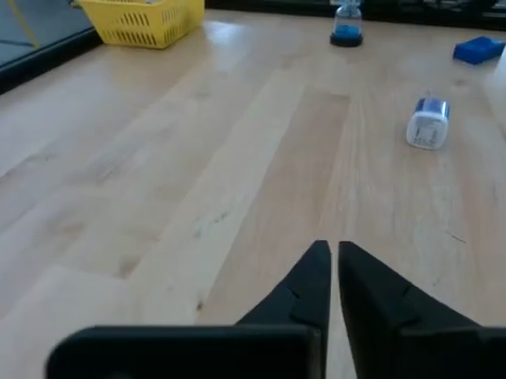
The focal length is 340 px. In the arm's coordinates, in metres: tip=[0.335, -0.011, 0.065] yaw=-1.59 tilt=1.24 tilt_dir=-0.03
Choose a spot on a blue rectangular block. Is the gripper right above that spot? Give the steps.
Blue rectangular block: at (483, 47)
Spot straight below the gripper: (316, 360)
Gap right in the image ≈ 0.219 m
Gap up in the image ≈ 0.374 m
Image right, in the arm's axes = (cos(yaw), sin(yaw)) = (cos(-1.59), sin(-1.59)) = (-0.019, -1.000)
Image up, in the arm's axes = (-sin(yaw), cos(yaw)) = (1.000, -0.019)
Move = gap right × image right + gap up × image up = 0.219 × (-0.019, -1.000) + 0.374 × (1.000, -0.019) = (0.370, -0.226) m
Target = tip + move = (0.335, -0.011) + (0.370, -0.226) = (0.705, -0.237) m
Distance to move = √(0.370² + (-0.226)²) = 0.434 m
Lined up (within 0.02 m)? 0.434 ≥ 0.02, so no
